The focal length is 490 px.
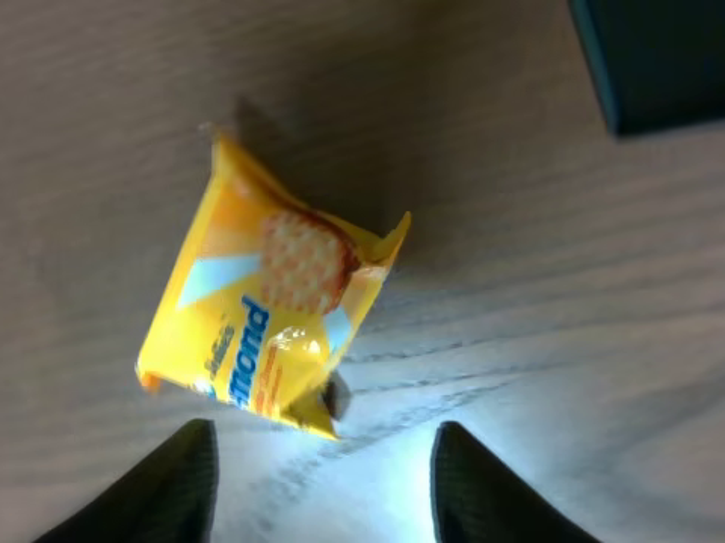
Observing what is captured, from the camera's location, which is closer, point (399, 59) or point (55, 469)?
point (399, 59)

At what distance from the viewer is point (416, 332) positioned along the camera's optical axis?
0.147 m

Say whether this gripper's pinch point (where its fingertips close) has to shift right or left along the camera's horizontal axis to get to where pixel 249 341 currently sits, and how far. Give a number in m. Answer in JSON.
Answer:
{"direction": "left", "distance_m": 0.019}

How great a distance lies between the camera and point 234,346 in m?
0.121

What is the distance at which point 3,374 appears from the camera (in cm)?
15.3

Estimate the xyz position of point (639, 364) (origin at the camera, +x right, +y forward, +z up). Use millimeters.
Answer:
(79, 147, -27)

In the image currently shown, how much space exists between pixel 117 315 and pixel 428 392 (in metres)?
0.100

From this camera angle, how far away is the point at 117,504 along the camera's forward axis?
5.9 centimetres

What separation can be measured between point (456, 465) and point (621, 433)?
96 millimetres

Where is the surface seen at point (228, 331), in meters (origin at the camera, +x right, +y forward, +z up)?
(-0.034, 0.121, -0.015)

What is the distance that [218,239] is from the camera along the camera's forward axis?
4.68 inches

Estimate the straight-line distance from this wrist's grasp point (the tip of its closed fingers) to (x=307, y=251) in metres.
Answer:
0.044

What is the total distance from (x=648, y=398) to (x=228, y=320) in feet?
0.401

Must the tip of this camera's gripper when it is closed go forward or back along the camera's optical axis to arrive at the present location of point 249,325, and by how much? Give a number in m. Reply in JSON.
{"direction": "forward", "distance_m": 0.024}

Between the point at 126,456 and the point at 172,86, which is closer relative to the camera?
the point at 172,86

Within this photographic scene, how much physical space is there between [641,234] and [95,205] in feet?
0.519

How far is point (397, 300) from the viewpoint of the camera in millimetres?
146

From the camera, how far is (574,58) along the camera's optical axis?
0.134m

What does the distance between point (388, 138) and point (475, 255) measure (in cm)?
4.1

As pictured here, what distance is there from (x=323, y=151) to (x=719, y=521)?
16.1 centimetres

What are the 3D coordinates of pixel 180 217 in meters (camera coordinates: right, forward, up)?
(-0.055, 0.143, 0.016)

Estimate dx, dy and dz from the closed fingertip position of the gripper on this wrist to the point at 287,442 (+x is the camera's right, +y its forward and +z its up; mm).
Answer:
(-15, 60, -21)

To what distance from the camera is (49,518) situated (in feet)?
0.532

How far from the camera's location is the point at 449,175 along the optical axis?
0.140m
